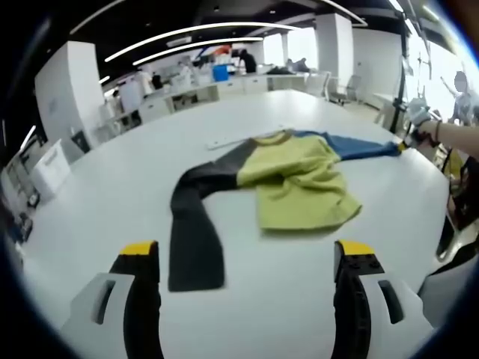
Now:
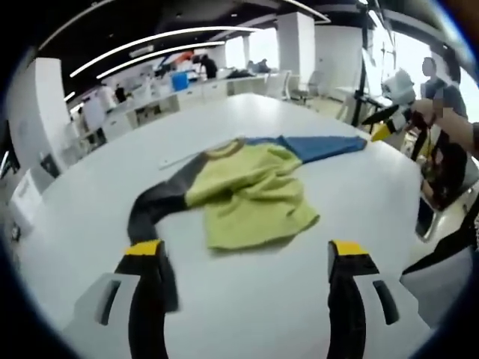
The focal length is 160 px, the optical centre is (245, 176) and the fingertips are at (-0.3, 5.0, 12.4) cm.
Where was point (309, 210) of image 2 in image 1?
[353, 202]
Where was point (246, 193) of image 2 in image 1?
[299, 180]
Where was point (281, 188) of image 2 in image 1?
[331, 179]
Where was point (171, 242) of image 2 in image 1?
[219, 219]
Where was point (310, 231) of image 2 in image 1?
[352, 221]
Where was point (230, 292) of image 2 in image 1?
[278, 273]
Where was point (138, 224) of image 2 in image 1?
[183, 198]
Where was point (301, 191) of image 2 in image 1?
[345, 185]
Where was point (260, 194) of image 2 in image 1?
[311, 183]
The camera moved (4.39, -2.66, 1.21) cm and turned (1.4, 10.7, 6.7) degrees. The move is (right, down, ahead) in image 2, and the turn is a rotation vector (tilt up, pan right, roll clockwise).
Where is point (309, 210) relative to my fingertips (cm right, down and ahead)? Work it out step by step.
Match in image 1: (353, 202)
Lens distortion: large, but it has little effect on this depth
With the camera's turn undone = (353, 202) rotated by (-1.4, -10.7, -6.7) degrees = (316, 193)
Parallax in y = 193 - 210 = -17 px
Pixels from centre = 193 - 176 = 17 px
Depth = (focal length × move down - pixels from centre × move ahead) / parallax = (160 × (-2.66) - 17 × 1.21) / (-17) = (-425.6 - 20.57) / (-17) = -446.17 / (-17) = 26.2 cm
Right of the camera ≈ 11.4 cm
Down from the camera ≈ 6.1 cm
Offset = (right, down, depth) - fingertips = (11.4, 6.1, 26.2) - (-0.3, 5.0, 12.4) = (11.7, 1.1, 13.8) cm
If I closed now, would that point be between the fingertips? no
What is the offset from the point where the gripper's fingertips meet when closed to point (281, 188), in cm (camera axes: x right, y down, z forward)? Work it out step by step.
Match in image 1: (331, 179)
Lens distortion: too large to triangulate
Depth ≈ 28.7 cm
Right of the camera ≈ 6.8 cm
Down from the camera ≈ 2.2 cm
Offset = (right, down, depth) - fingertips = (6.8, 2.2, 28.7) - (-0.3, 5.0, 12.4) = (7.1, -2.8, 16.3) cm
If I closed now, would that point be between the fingertips? no
